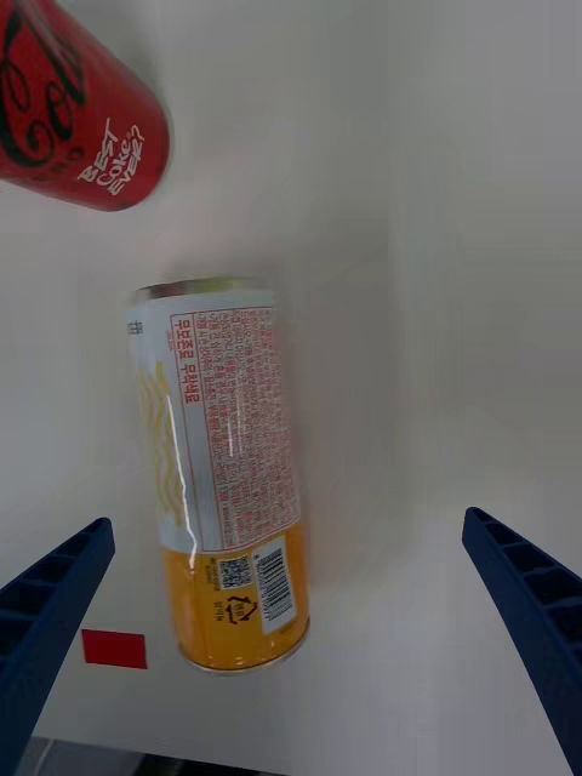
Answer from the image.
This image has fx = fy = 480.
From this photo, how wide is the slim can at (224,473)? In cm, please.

5.0 cm.

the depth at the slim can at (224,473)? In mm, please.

152 mm.

